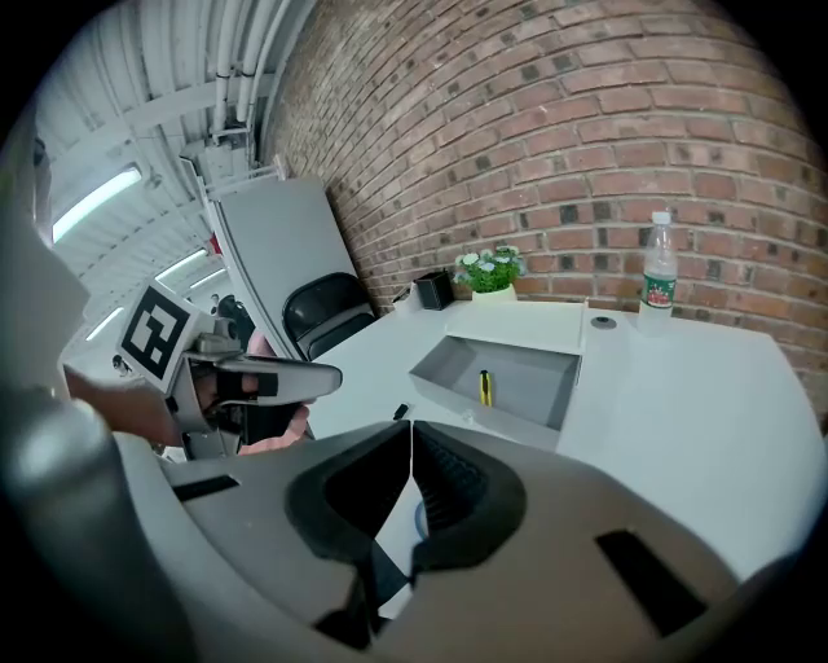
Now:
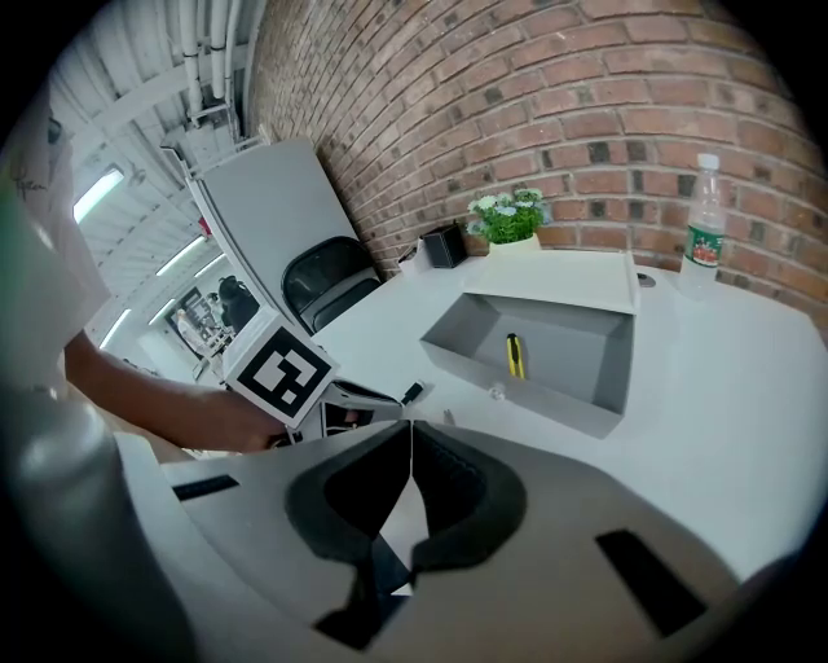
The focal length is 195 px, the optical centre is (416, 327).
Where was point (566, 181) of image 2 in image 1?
[539, 239]
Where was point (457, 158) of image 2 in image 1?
[449, 215]
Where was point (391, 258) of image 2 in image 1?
[386, 295]
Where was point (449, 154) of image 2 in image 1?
[443, 211]
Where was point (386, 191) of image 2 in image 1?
[386, 236]
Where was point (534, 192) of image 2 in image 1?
[512, 248]
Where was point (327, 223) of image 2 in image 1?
[330, 259]
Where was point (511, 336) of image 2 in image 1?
[483, 372]
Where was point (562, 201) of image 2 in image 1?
[536, 256]
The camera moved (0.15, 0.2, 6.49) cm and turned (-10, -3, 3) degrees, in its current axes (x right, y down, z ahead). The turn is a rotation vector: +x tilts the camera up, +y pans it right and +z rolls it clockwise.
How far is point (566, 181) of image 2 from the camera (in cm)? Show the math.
In image 1: (539, 239)
Lens distortion: too large to triangulate
Depth by eye ≈ 29.6 cm
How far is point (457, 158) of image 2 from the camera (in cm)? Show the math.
In image 1: (449, 215)
Lens distortion: too large to triangulate
Depth by eye ≈ 42.3 cm
